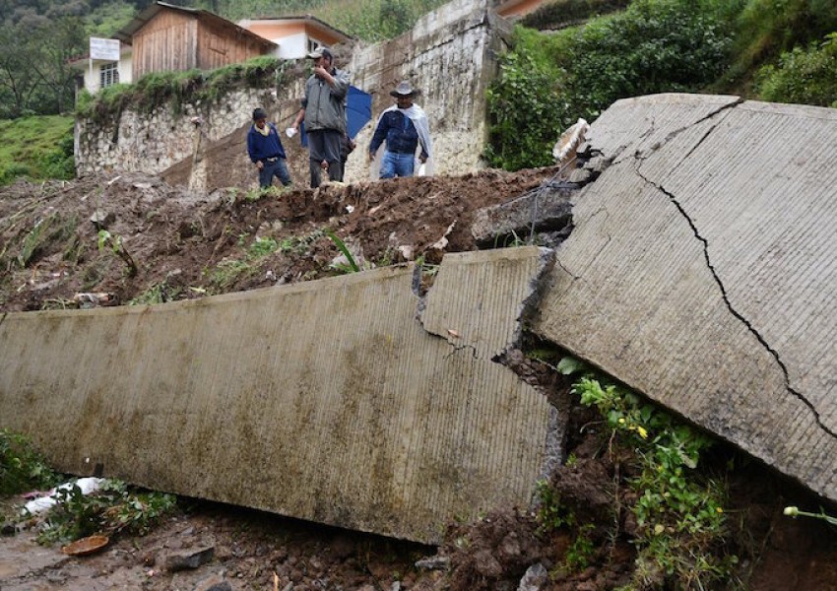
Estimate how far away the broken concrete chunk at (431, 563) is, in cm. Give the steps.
Edges: (414, 563), (449, 561)
Physical span: about 12.1 cm
Apparent span = sqrt((449 - 414)^2 + (563 - 561)^2) = 35 px
Focal length: about 650 px
Depth = focal length * physical span / apparent span = 650 * 12.1 / 35 = 224.7 cm
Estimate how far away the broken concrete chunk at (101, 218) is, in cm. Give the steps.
Edges: (89, 219), (115, 219)
Physical span: about 27.0 cm
Apparent span = 115 - 89 = 26 px
Depth = focal length * physical span / apparent span = 650 * 27.0 / 26 = 675.0 cm
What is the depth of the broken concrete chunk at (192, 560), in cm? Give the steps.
Edges: (164, 563), (213, 555)
Physical span: about 22.4 cm
Apparent span = sqrt((213 - 164)^2 + (563 - 555)^2) = 50 px
Depth = focal length * physical span / apparent span = 650 * 22.4 / 50 = 291.2 cm
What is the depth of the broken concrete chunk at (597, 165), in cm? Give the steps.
Edges: (592, 172), (610, 157)
Physical span: about 11.4 cm
Apparent span = sqrt((610 - 592)^2 + (172 - 157)^2) = 23 px
Depth = focal length * physical span / apparent span = 650 * 11.4 / 23 = 322.2 cm
